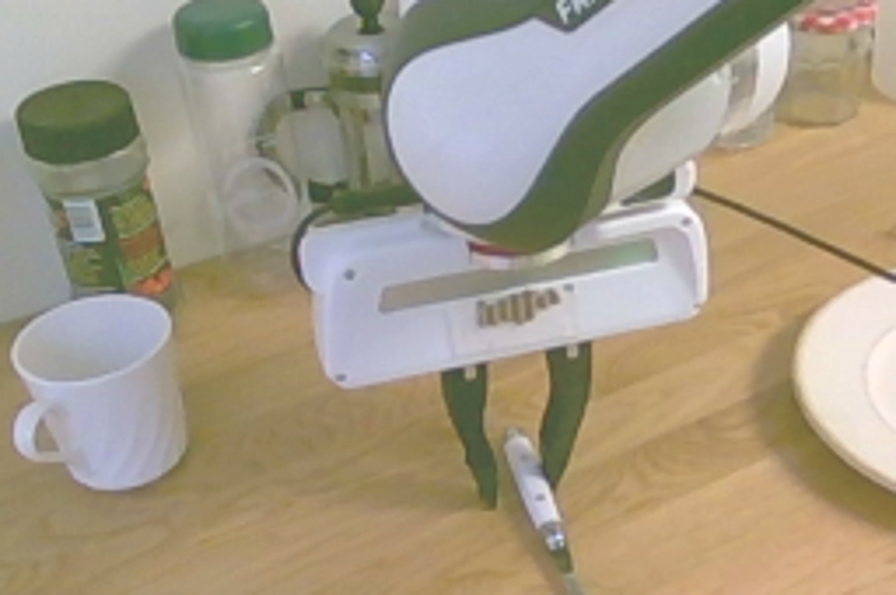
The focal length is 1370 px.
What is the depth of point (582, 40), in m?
0.44
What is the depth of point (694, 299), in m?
0.71
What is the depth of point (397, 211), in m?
0.64
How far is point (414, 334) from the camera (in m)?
0.66
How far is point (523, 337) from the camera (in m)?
0.69
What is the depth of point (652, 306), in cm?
70.6
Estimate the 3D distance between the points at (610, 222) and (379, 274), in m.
0.11
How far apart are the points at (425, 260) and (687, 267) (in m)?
0.14
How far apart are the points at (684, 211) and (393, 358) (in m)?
0.16
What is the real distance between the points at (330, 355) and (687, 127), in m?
0.23
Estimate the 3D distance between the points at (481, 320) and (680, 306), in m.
0.11
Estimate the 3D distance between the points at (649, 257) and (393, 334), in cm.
13.4
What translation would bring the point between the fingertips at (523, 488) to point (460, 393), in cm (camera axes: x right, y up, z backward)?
-2.7, 5.3, 6.0
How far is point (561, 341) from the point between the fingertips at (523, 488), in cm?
10.5
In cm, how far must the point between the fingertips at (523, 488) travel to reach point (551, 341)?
10.5
